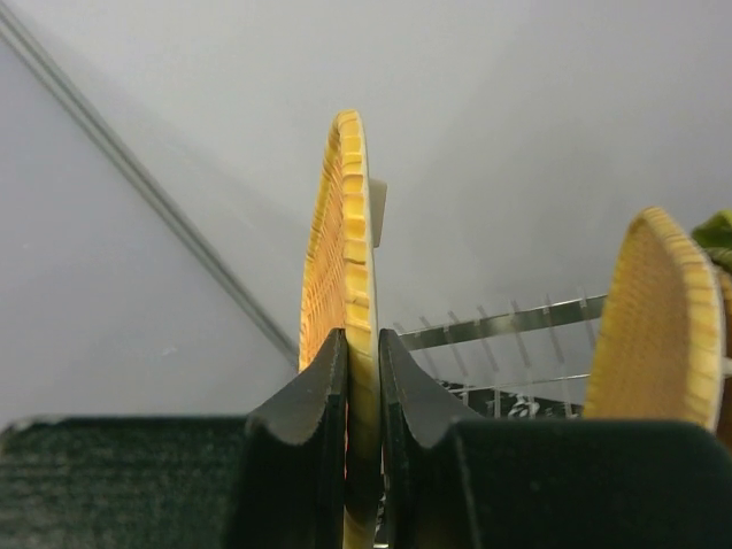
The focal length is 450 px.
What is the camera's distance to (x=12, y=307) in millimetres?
712

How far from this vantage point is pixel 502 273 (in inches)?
22.68

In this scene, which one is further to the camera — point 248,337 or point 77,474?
point 248,337

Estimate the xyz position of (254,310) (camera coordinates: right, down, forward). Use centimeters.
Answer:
(-25.4, 8.3, 102.8)

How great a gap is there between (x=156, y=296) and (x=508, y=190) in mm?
701

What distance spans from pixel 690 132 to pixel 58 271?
2.906 ft

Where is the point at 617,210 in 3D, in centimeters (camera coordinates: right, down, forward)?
(24.8, -6.3, 43.9)

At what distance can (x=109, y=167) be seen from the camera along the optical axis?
814 millimetres

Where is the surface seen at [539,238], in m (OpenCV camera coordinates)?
(0.197, -0.041, 0.508)

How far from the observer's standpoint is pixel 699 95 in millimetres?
343

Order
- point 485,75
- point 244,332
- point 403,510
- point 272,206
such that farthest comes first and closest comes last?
point 244,332 → point 272,206 → point 485,75 → point 403,510

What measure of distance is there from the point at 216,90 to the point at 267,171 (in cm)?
12.7

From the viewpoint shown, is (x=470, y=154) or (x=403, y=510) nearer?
(x=403, y=510)

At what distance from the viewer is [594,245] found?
1.567 ft

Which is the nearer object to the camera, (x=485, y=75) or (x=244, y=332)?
(x=485, y=75)

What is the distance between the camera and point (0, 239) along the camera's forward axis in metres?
0.700

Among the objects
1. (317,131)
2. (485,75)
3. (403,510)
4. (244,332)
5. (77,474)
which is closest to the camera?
(77,474)

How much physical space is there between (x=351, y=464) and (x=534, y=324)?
0.344m

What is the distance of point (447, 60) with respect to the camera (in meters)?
0.417

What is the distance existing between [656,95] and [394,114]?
0.243m

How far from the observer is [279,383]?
3.624 feet

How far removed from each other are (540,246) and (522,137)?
5.43 inches

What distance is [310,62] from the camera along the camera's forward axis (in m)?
0.494
